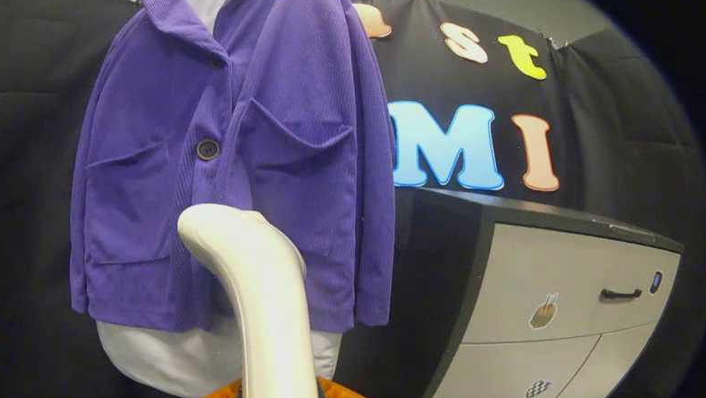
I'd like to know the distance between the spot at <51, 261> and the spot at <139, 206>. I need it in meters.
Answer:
Around 0.646 m
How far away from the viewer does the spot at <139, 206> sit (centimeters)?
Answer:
Around 26.2 cm
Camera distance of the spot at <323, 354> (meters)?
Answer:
Around 0.260 m
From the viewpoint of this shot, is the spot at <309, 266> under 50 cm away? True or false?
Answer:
True
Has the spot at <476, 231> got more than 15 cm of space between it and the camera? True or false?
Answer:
True
